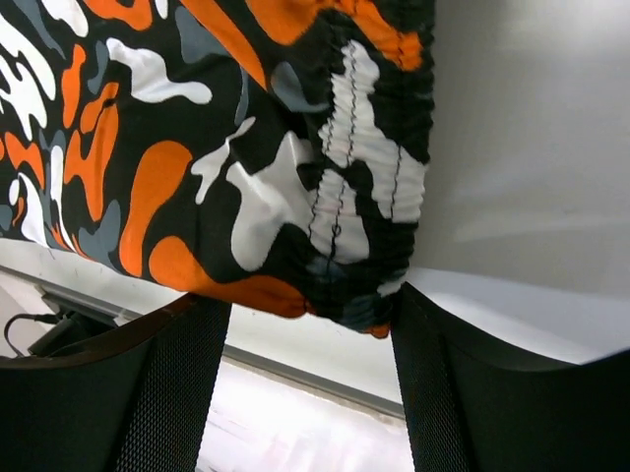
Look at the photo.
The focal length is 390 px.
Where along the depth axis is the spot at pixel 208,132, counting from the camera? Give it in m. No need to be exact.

0.12 metres.

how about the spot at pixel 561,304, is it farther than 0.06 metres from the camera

Yes.

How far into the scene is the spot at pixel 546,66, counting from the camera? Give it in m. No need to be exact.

0.09 metres.

